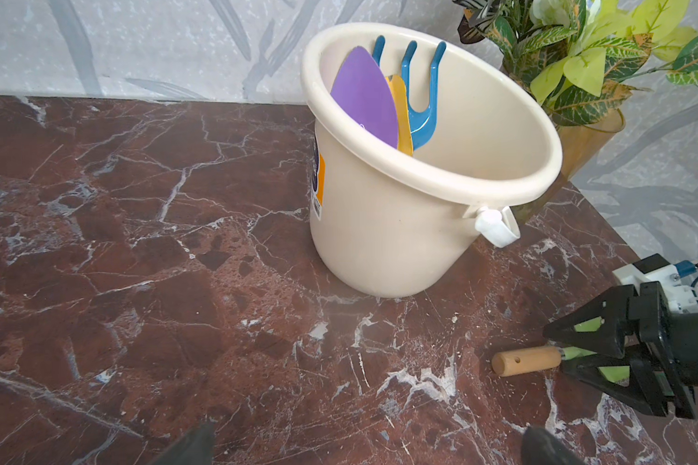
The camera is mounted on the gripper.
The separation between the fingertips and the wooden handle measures twenty-nine centimetres.
